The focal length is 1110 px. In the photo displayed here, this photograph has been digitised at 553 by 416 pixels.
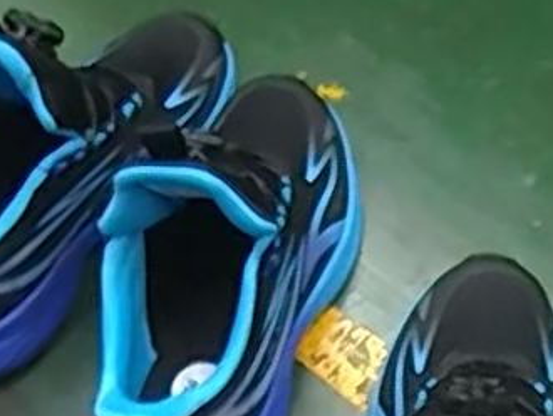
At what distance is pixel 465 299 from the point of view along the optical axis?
50.2cm

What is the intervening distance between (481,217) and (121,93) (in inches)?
7.72

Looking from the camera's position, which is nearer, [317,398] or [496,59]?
[317,398]

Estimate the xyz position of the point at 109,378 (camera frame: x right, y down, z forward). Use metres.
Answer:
(-0.067, 0.069, 0.455)

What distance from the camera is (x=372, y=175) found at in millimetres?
594

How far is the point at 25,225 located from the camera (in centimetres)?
51.0

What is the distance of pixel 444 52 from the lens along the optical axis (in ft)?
2.09

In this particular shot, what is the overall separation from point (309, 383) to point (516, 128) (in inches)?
7.14

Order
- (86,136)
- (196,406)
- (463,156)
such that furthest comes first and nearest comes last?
(463,156), (86,136), (196,406)

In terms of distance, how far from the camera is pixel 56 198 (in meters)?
0.51

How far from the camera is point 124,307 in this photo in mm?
486

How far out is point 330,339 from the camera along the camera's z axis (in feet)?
1.82

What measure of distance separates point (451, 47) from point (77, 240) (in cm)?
24.5

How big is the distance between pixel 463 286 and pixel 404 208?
0.286ft

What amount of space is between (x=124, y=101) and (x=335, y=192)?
0.374ft

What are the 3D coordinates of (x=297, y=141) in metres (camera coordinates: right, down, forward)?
(0.011, -0.033, 0.555)

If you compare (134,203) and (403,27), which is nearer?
(134,203)

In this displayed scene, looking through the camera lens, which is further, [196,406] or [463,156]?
[463,156]

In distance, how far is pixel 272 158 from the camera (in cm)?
53.7

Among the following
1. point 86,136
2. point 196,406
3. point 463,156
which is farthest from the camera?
point 463,156

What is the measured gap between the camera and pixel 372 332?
556mm

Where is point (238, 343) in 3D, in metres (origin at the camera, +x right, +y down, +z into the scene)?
(-0.016, 0.056, 0.464)

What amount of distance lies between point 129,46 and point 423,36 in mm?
172
